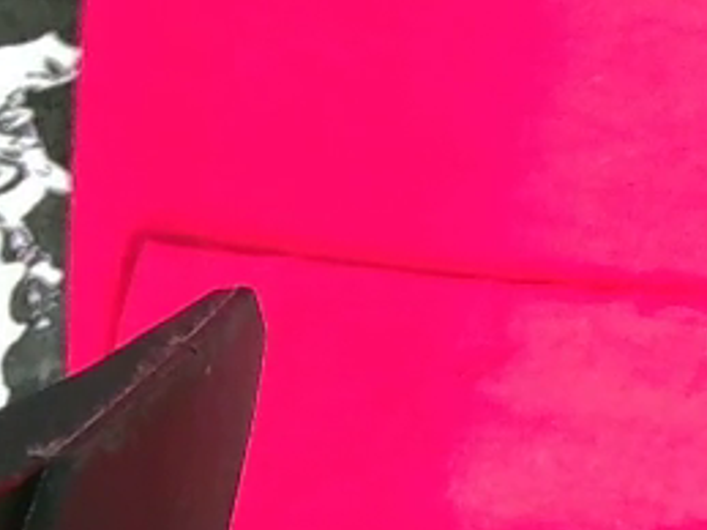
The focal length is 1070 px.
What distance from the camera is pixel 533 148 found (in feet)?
1.117

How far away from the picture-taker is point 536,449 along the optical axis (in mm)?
358

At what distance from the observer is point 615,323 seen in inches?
14.08

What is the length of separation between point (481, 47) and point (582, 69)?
0.121 feet

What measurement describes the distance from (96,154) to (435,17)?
0.107m

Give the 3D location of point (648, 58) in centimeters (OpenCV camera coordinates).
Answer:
(9.9, -7.0, 34.7)

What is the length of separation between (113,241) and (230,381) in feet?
0.591

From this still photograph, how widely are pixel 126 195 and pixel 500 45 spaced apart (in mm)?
122

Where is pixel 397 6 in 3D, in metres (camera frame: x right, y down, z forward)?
(0.013, -0.079, 0.320)

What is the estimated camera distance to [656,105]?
1.150ft

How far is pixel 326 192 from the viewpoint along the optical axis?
12.73 inches

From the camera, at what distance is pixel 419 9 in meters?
0.322

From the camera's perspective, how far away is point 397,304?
33.5 cm

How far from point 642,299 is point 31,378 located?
19.4 centimetres

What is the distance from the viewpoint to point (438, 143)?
1.086ft

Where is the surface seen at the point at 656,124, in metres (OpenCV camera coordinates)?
(0.103, -0.048, 0.352)

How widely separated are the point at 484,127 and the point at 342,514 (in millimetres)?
129

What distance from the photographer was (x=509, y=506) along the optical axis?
0.358 meters
